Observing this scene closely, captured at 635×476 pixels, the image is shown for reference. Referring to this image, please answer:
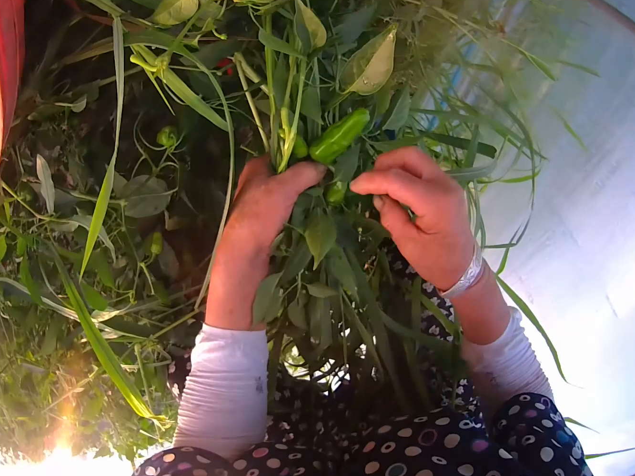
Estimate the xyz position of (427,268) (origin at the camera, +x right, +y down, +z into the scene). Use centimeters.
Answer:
(8.9, 2.4, 22.4)

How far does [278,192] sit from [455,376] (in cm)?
31.9

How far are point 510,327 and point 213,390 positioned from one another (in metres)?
0.289

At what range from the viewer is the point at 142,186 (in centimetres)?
26.4

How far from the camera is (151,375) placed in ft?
0.940

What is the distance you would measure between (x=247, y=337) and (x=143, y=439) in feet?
1.204

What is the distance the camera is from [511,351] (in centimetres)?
22.6

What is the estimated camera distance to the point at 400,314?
36.7cm

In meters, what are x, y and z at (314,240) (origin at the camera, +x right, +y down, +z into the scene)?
(-0.003, 0.002, 0.239)

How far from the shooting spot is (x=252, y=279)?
0.811ft

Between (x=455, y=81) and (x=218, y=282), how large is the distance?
1.994 feet

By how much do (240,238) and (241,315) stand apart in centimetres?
6.9

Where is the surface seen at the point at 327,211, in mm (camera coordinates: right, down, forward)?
(10, -25, 273)

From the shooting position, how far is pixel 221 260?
0.232m

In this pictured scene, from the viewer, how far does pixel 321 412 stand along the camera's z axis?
1.202 ft

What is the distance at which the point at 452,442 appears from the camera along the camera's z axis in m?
0.151

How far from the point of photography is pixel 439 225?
0.671 feet

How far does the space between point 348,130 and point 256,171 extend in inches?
3.33
